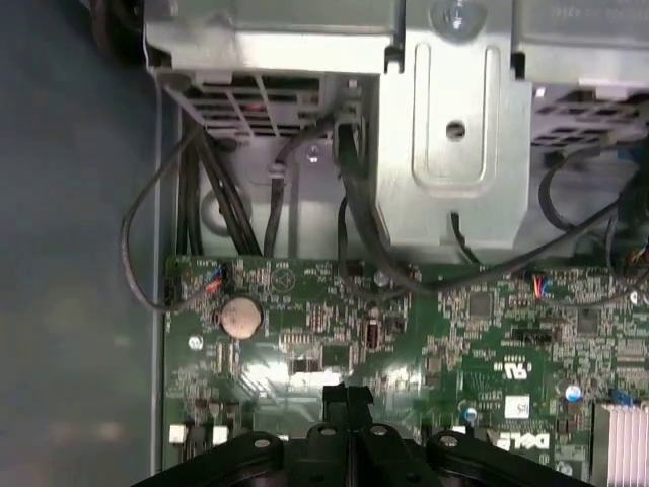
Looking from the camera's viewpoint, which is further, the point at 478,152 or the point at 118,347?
the point at 118,347

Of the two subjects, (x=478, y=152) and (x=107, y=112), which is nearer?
(x=478, y=152)

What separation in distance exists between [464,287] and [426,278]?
0.021 metres

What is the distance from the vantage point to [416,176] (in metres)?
0.124

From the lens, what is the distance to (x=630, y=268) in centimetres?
20.5

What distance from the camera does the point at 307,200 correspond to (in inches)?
8.71

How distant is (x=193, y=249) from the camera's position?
0.717ft

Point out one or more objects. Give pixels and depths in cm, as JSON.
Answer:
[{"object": "coin battery", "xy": [240, 318], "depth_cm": 20.1}, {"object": "grey metal bracket", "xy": [451, 133], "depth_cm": 12.6}]

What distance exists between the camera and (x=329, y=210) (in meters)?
0.221

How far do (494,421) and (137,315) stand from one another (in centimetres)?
18.8

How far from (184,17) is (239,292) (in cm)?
12.6

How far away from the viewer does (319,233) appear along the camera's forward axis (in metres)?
0.221

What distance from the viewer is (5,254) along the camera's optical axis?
10.1 centimetres

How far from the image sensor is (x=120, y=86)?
0.158m

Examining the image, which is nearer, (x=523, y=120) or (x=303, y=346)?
(x=523, y=120)

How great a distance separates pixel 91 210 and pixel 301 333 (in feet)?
0.372

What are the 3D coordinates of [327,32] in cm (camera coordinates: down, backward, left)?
(-6.7, -12.5, -0.1)

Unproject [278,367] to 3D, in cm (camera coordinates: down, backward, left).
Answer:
(6.2, -20.8, 2.4)
